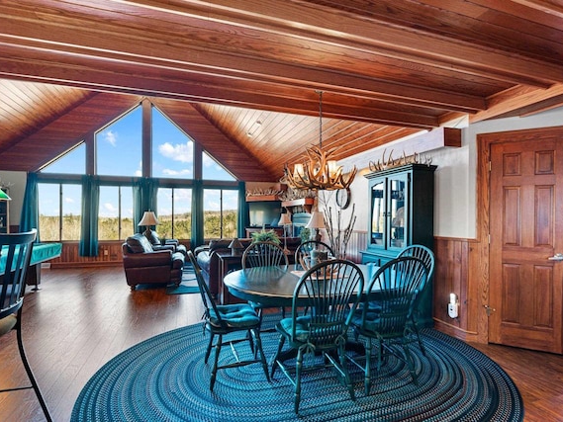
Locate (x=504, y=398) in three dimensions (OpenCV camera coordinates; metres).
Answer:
(1.59, 1.34, 2.20)

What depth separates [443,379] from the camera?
244cm

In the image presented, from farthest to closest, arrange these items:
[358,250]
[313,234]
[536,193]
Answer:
[358,250] → [313,234] → [536,193]

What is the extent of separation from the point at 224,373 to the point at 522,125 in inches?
147

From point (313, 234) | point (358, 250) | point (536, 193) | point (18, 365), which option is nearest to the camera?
point (18, 365)

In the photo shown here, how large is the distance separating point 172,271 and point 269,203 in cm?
420

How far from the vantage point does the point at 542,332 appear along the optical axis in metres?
3.03

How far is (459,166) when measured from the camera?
3.48 meters

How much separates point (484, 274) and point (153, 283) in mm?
4957

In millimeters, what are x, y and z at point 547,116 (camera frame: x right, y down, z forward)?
(2617, -936, 3036)

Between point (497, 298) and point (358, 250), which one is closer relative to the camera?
point (497, 298)

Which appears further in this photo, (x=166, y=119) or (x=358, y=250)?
(x=166, y=119)

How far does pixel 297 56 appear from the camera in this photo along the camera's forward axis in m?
2.28

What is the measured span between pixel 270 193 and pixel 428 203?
586cm

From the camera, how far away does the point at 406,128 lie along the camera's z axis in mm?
4232

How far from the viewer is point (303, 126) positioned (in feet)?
18.4

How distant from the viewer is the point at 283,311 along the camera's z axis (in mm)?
3562

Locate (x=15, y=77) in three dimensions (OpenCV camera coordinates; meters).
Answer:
(-2.11, -1.06, 2.36)

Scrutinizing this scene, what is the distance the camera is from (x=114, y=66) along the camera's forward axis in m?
2.43

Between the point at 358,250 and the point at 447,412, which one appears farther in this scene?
the point at 358,250

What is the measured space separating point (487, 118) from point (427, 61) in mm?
1499

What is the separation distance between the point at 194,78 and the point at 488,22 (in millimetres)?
2195

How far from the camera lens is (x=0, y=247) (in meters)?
1.41
